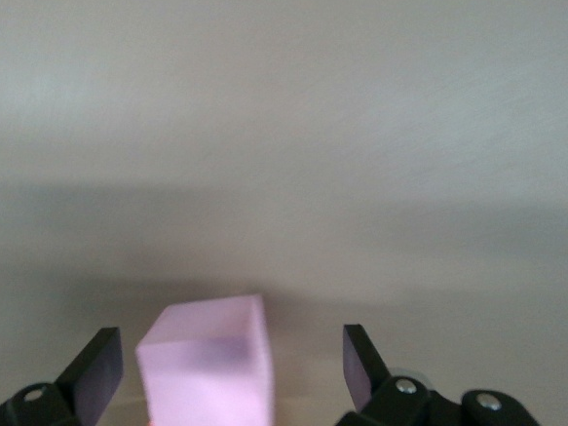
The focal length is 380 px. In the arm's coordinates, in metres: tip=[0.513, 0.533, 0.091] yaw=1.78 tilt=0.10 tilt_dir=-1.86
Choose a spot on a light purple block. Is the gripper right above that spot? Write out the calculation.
Light purple block: pixel (205, 364)
Where the gripper would land: (237, 318)
Offset right in the picture ~ -0.014 m
Offset up in the picture ~ -0.017 m
Picture right, in the arm's axes = (cos(yaw), sin(yaw)) = (cos(1.78), sin(1.78)) = (-0.208, 0.978)
Picture up, in the arm's axes = (-sin(yaw), cos(yaw)) = (-0.978, -0.208)
Move = offset right * picture right + offset up * picture up = -0.014 * (-0.208, 0.978) + (-0.017) * (-0.978, -0.208) = (0.020, -0.010) m
Target = tip + move = (0.513, 0.533) + (0.020, -0.010) = (0.533, 0.523) m
Distance to move = sqrt(0.020**2 + (-0.010)**2) = 0.022 m
Lined up (within 0.02 m)? 0.022 >= 0.02, so no
